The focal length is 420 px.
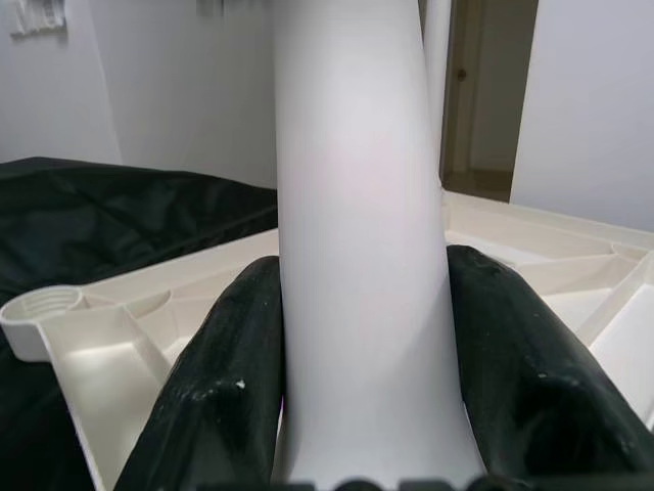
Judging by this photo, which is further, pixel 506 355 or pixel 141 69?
pixel 141 69

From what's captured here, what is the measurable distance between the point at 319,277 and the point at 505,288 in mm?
32

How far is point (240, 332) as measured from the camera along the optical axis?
0.065 metres

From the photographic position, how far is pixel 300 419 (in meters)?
0.075

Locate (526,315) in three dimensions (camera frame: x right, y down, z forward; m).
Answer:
(0.030, 0.011, 0.063)

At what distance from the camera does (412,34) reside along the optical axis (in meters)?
0.082

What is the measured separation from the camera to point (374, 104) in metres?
0.077

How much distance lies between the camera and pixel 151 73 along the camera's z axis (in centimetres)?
87.5

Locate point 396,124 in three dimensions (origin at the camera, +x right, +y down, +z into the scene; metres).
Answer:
(0.013, -0.022, 0.078)

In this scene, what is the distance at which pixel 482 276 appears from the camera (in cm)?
7.3

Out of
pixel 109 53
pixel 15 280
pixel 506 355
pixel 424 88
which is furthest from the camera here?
pixel 109 53

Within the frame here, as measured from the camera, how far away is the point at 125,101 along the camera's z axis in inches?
33.62

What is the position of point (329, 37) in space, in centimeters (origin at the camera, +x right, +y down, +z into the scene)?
(0.0, -3.8, 7.7)

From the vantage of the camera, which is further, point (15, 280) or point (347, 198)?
point (15, 280)

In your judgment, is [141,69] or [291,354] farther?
[141,69]

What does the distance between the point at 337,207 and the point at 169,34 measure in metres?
0.973

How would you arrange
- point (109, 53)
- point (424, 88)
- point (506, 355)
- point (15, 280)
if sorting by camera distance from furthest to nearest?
point (109, 53), point (15, 280), point (424, 88), point (506, 355)

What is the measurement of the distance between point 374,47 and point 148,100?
0.940 meters

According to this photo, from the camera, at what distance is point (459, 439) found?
0.073m

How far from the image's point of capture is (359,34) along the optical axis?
3.02 inches

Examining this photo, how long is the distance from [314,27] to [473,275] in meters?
0.055

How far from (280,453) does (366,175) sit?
0.177 ft

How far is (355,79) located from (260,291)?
0.142ft
